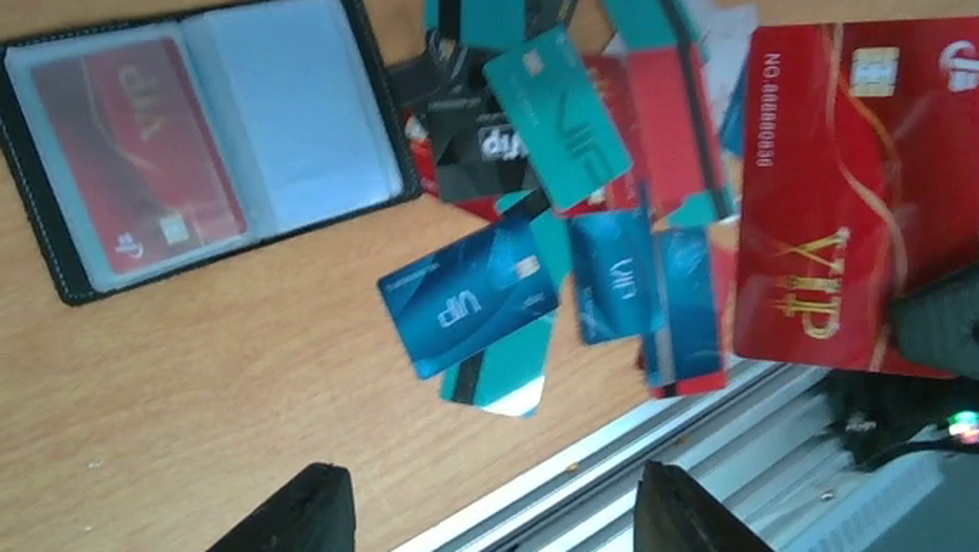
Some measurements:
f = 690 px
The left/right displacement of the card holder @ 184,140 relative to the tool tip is 12.9 cm left.
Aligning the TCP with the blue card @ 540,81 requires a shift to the right.
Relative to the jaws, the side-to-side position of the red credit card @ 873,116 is 8.7 cm right.
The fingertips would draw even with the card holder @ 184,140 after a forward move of 19.8 cm.
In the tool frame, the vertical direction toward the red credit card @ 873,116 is up.
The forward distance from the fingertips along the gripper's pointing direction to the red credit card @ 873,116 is 8.6 cm.
